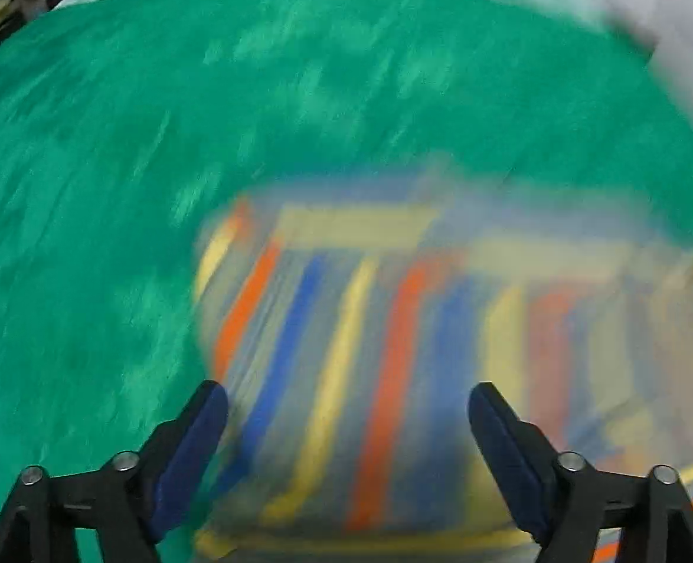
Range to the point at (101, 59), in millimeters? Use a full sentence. The image puts the point at (101, 59) at a depth of 359 mm.
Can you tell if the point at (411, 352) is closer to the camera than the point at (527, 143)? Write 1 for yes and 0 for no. 1
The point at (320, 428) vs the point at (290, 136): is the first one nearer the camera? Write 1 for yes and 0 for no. 1
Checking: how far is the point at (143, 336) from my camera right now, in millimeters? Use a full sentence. The distance between the lens and the point at (143, 336) is 178 mm.
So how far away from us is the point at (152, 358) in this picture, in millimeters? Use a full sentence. From the lens, the point at (152, 358) is about 173 mm away.
